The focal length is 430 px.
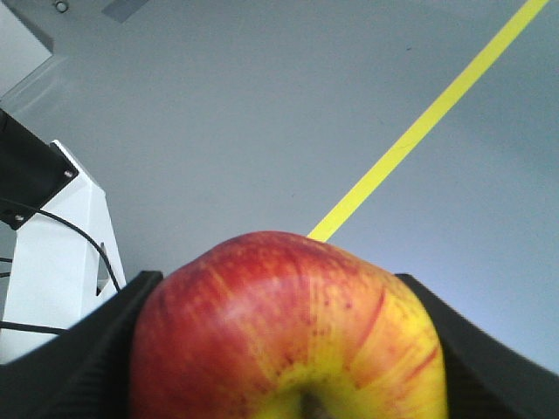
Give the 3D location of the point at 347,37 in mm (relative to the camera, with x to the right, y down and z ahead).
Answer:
(270, -593, 1643)

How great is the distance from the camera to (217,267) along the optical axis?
0.094 metres

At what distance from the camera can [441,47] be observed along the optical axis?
4.798ft

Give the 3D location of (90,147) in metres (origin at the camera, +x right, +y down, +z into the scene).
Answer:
(-0.763, -0.186, 1.778)

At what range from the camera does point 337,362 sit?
0.084 metres

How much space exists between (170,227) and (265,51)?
2.710 feet

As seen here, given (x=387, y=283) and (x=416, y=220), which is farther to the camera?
(x=416, y=220)

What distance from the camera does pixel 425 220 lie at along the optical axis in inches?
45.55

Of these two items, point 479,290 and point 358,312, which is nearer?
point 358,312

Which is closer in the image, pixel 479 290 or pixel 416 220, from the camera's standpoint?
pixel 479 290

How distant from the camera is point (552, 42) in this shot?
4.367ft

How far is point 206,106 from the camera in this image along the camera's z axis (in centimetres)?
168.3

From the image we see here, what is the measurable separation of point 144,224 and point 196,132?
0.404 meters

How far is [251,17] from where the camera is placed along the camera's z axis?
1.911m

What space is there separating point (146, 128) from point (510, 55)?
131.8 centimetres

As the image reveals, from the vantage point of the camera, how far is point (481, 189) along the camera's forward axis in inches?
45.25

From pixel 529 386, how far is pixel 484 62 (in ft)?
4.958

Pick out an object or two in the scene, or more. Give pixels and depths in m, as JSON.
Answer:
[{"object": "apple", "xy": [289, 332], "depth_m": 0.083}]
